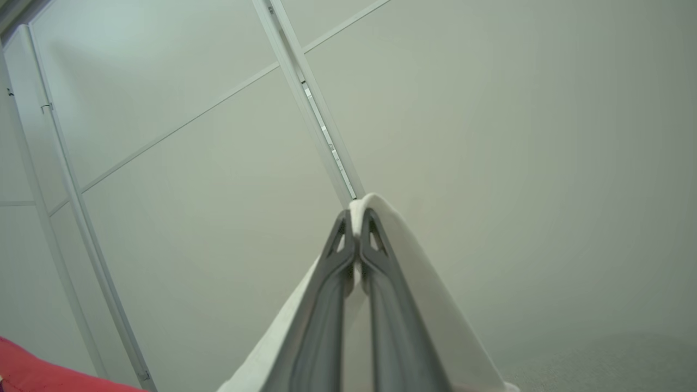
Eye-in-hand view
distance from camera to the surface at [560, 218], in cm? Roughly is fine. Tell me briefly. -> Its depth is about 68 centimeters.
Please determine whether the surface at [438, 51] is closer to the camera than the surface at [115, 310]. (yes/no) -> yes
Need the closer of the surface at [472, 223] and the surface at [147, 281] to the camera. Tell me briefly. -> The nearer one is the surface at [472, 223].
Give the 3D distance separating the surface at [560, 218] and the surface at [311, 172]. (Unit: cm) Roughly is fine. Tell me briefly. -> They're about 69 centimeters apart.
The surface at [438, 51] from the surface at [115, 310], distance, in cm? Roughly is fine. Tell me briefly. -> My estimate is 143 centimeters.
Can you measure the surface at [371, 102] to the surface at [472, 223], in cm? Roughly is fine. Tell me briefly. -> I get 45 centimeters.
